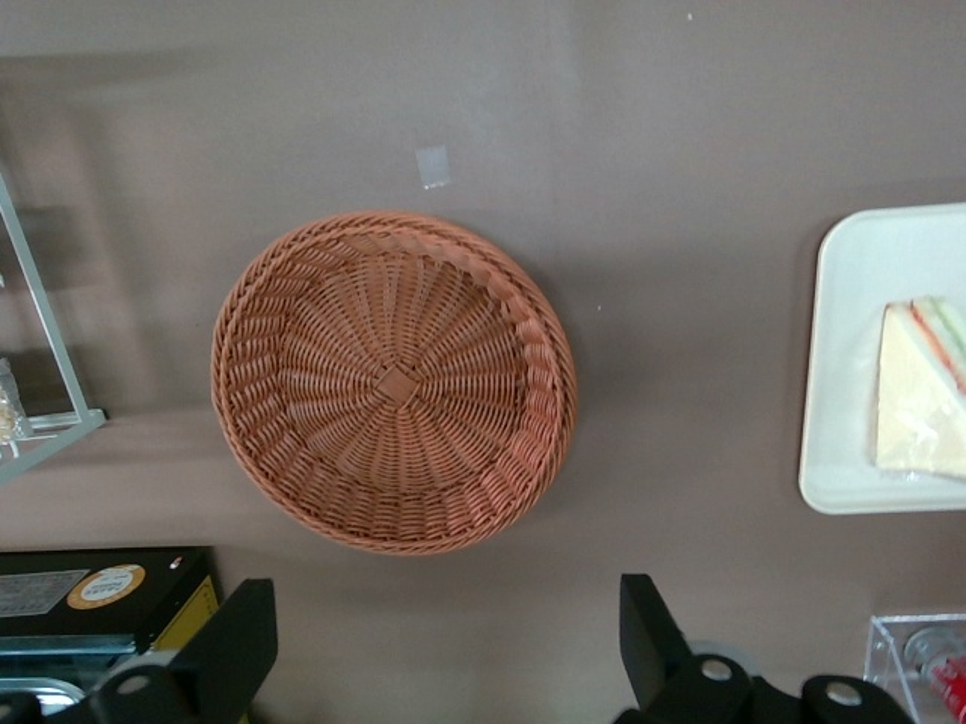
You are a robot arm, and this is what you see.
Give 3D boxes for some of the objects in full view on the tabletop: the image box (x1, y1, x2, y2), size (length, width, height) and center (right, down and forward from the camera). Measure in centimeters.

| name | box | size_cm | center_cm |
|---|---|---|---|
| brown wicker basket | [213, 211, 577, 555] | [28.2, 28.2, 5.9] | [-7.2, 2.1, 49.4] |

